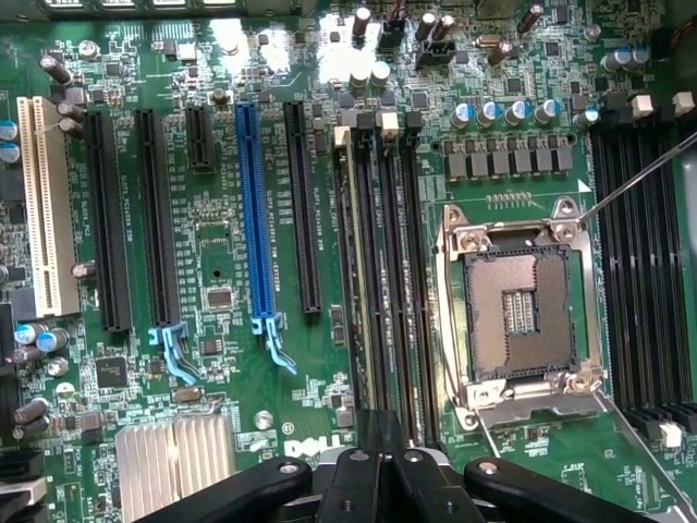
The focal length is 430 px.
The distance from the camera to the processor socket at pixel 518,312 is 7.8 in.
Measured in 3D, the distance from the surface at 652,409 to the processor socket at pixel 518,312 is 3.1 in.
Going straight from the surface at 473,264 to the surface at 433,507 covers 5.2 in.
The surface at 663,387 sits 7.9 in from the camera.
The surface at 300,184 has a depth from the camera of 7.4 in.
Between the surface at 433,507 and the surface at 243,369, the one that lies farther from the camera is the surface at 243,369.
